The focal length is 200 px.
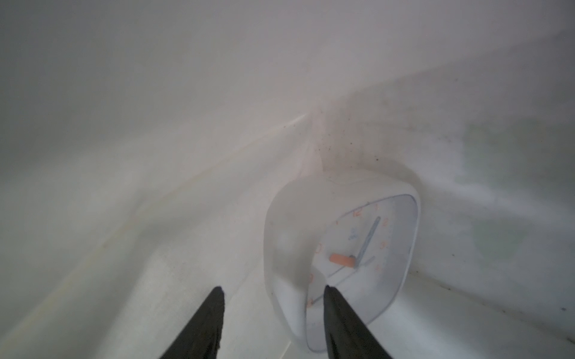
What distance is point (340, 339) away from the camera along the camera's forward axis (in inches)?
2.93

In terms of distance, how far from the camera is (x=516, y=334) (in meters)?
0.13

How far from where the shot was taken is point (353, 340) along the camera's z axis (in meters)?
0.07

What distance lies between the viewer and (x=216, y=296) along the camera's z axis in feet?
0.29

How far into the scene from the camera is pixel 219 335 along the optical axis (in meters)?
0.09

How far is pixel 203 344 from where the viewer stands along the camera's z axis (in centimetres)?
7.2

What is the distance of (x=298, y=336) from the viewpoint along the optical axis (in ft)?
0.40
